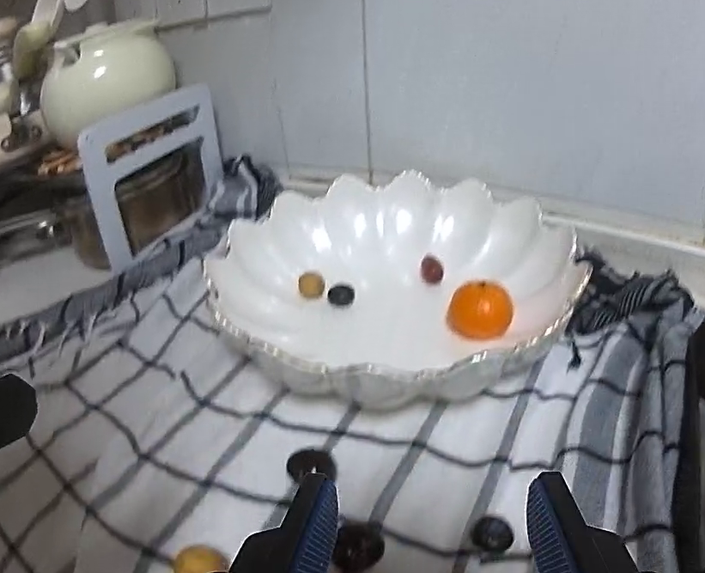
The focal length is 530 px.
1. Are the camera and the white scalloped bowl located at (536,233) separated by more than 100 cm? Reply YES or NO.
NO
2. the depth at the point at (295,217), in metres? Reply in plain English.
The point at (295,217) appears at a camera distance of 0.473 m.
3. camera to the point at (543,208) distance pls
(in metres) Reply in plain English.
Relative to the camera, the point at (543,208) sits at a depth of 0.477 m.
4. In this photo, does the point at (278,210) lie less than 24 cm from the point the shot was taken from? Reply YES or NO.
NO
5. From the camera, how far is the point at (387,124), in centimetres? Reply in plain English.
The distance between the lens and the point at (387,124) is 51.1 cm.
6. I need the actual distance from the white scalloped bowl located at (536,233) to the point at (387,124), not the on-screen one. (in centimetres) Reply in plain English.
The distance of the white scalloped bowl located at (536,233) from the point at (387,124) is about 18.8 cm.
